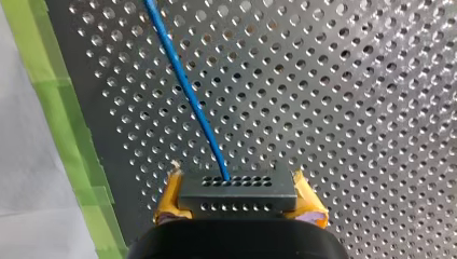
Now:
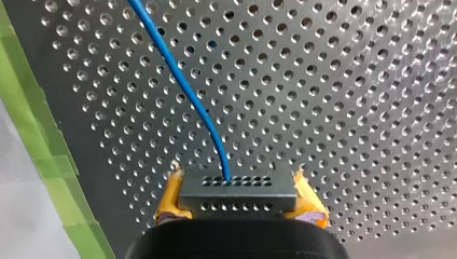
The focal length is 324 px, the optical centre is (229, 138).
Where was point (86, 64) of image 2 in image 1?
[130, 110]
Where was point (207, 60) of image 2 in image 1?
[235, 110]
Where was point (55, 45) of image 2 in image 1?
[104, 94]
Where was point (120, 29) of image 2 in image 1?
[162, 82]
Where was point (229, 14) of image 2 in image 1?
[256, 73]
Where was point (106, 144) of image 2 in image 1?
[140, 177]
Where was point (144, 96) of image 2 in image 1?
[178, 138]
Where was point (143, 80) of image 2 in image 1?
[179, 124]
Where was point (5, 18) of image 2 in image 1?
[63, 70]
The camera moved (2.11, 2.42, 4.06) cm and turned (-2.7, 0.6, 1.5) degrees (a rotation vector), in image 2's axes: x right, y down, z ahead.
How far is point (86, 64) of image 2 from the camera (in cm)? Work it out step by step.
In image 1: (130, 110)
Lens distortion: small
Corrected for the turn = (130, 110) rotated by (2.7, -0.6, -1.5) degrees = (125, 97)
Shift in x = 125 - 86 = 39 px
Pixels from centre = 125 - 229 = -104 px
Depth = (focal length × move right - pixels from centre × move ahead) / shift = (324 × 2.11 - (-104) × 4.06) / 39 = (683.64 - (-422.24)) / 39 = 1105.88 / 39 = 28.4 cm
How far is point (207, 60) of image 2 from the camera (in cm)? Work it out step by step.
In image 1: (235, 110)
Lens distortion: small
Corrected for the turn = (235, 110) rotated by (2.7, -0.6, -1.5) degrees = (231, 94)
Shift in y = 94 - 60 = 34 px
Pixels from centre = 94 - 138 = -44 px
Depth = (focal length × move down - pixels from centre × move ahead) / shift = (324 × 2.42 - (-44) × 4.06) / 34 = (784.08 - (-178.64)) / 34 = 962.72 / 34 = 28.3 cm
